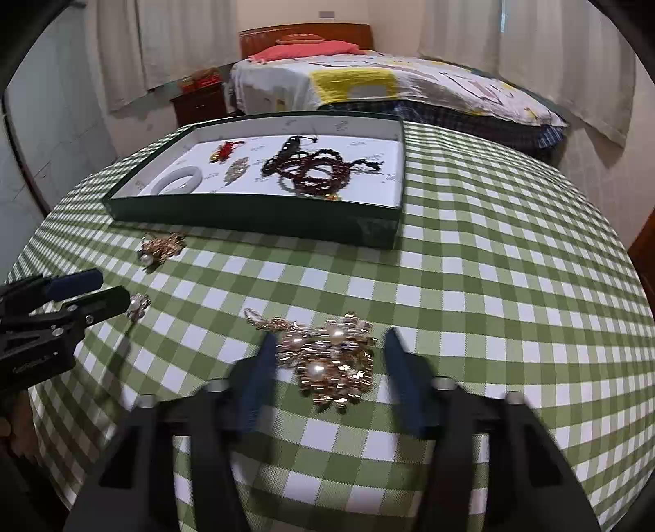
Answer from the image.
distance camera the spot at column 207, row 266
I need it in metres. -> Roughly 0.163 metres.
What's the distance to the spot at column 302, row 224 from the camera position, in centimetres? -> Approximately 16.4 centimetres.
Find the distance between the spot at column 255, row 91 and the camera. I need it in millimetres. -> The depth is 877 millimetres.
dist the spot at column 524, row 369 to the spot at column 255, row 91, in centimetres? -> About 125.5 centimetres apart.
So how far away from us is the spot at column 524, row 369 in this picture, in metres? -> The depth is 0.105 metres.
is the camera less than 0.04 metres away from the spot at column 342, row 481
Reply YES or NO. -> NO
